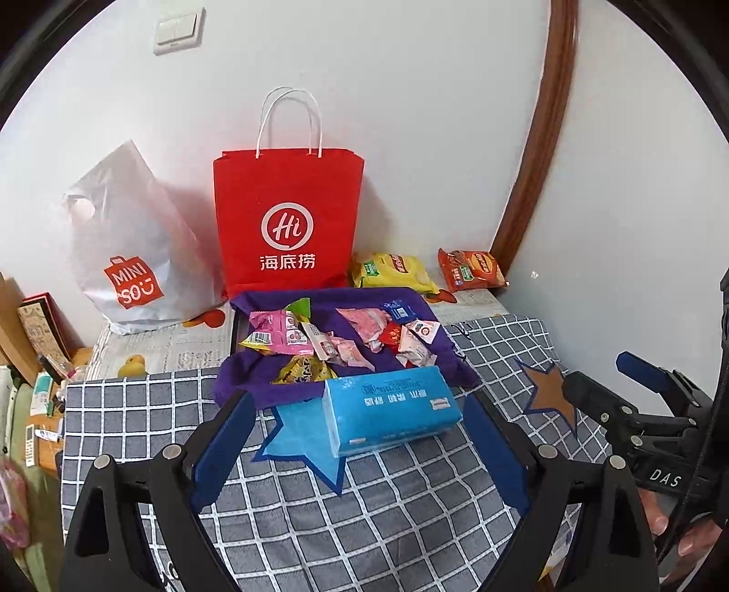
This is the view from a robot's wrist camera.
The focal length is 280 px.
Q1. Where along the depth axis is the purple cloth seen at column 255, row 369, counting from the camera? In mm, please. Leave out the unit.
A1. 383

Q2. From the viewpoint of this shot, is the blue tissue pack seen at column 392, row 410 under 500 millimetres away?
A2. Yes.

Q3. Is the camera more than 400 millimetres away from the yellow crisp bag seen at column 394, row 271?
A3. Yes.

